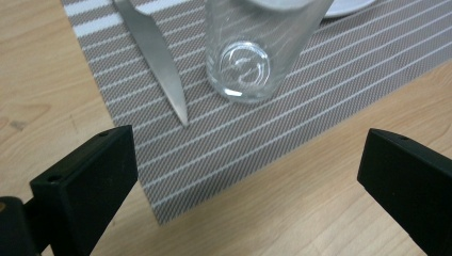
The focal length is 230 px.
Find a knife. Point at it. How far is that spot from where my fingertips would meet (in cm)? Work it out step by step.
Where the fingertips would meet: at (245, 143), depth: about 11.4 cm
Knife: at (140, 22), depth: about 18.0 cm
Forward = object depth - fingertip depth = 18.0 - 11.4 = 6.6 cm
Right of the fingertips: about -7.7 cm
Down from the fingertips: about -9.0 cm
Total distance = sqrt(forward^2 + right^2 + down^2) = sqrt(6.6^2 + (-7.7)^2 + (-9.0)^2) = 13.6 cm
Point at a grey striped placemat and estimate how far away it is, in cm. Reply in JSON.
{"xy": [372, 49], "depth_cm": 19.4}
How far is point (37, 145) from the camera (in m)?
0.15
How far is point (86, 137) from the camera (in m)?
0.15
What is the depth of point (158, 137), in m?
0.15
